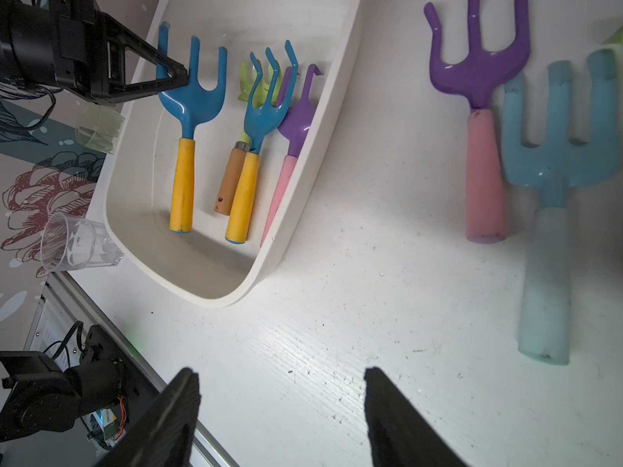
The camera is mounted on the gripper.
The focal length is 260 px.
left or right for the yellow handle at (238, 222)
=> Left.
